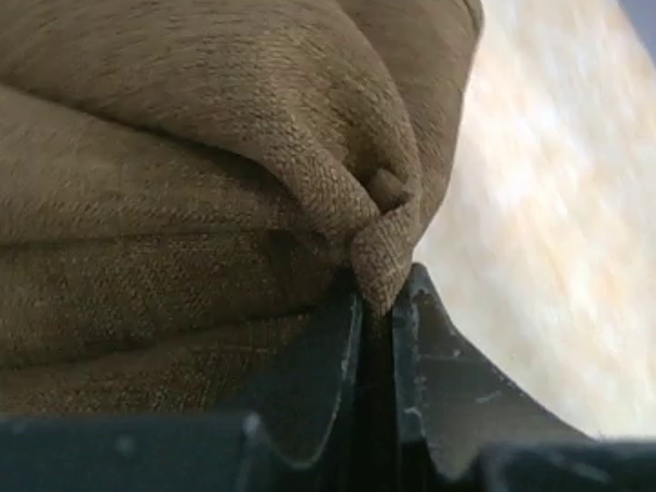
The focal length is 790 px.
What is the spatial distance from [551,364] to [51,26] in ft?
1.580

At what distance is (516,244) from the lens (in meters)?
0.578

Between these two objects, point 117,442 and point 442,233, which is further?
point 442,233

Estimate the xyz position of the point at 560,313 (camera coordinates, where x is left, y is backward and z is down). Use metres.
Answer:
(-0.173, -0.577, 0.049)

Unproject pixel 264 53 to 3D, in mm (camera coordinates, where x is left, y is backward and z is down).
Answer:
(11, -133, -33)

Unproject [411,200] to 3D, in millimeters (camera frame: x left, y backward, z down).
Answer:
(-14, -133, -8)

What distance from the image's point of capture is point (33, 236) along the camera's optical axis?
0.134m

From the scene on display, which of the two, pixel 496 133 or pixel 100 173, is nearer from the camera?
pixel 100 173

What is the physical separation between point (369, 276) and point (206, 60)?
4.6 cm

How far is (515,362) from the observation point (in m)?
0.547

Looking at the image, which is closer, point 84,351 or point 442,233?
point 84,351

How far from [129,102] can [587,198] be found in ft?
1.792

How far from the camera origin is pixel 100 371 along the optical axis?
13.5 centimetres

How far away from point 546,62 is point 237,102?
0.575 metres

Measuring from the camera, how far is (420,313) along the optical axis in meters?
0.114

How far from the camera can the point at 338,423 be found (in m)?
0.077

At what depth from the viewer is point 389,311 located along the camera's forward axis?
0.383 ft

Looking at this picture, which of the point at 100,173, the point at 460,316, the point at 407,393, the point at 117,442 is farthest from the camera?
the point at 460,316

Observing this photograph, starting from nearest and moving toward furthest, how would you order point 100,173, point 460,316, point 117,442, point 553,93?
point 117,442 < point 100,173 < point 460,316 < point 553,93

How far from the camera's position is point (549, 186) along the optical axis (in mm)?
609

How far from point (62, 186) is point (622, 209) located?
1.916ft

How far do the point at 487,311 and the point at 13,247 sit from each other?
1.460 ft

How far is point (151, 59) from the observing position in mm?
136
